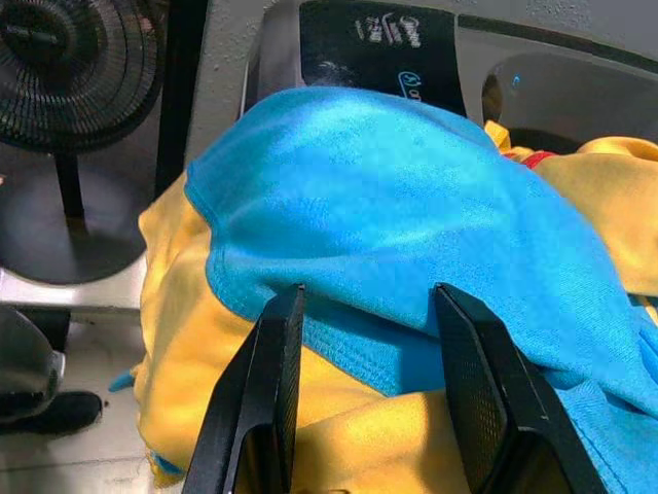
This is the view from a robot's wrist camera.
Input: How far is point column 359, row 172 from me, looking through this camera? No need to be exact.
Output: 14 cm
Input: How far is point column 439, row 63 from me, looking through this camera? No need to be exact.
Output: 25 cm
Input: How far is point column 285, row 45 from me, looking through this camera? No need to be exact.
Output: 26 cm
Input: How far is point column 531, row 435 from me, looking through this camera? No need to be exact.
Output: 7 cm
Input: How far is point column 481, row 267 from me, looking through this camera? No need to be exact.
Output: 12 cm
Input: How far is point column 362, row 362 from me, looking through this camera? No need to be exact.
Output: 12 cm
